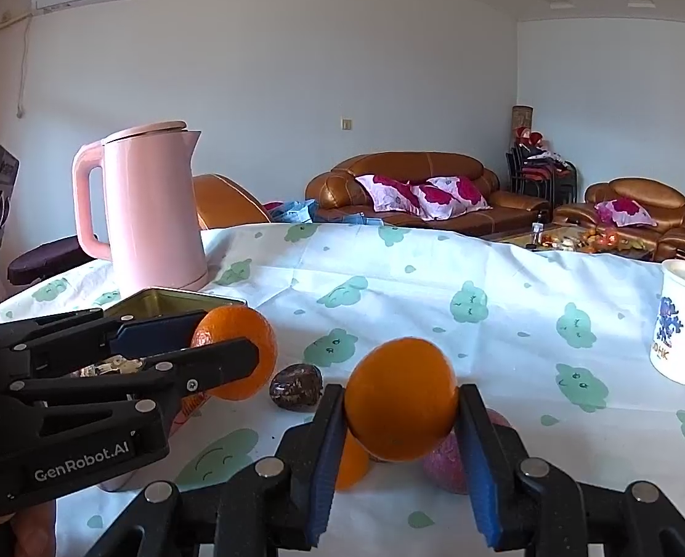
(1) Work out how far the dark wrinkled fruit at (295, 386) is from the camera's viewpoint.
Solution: From the lens, the dark wrinkled fruit at (295, 386) is about 0.25 m away.
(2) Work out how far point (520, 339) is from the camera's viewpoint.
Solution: From the lens, point (520, 339) is about 0.33 m away.
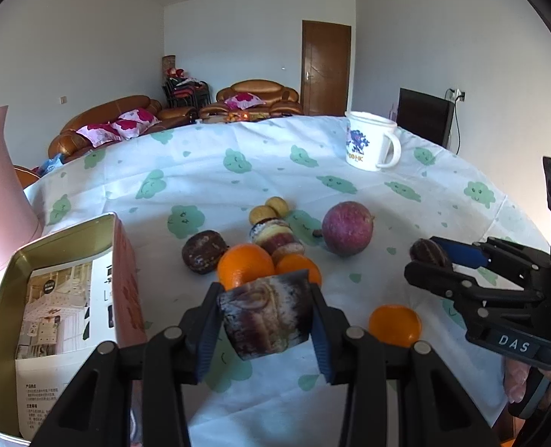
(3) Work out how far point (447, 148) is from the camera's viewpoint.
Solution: From the lens, point (447, 148) is about 1.15 m away.
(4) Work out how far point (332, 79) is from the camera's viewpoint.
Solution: From the lens, point (332, 79) is about 3.57 m away.
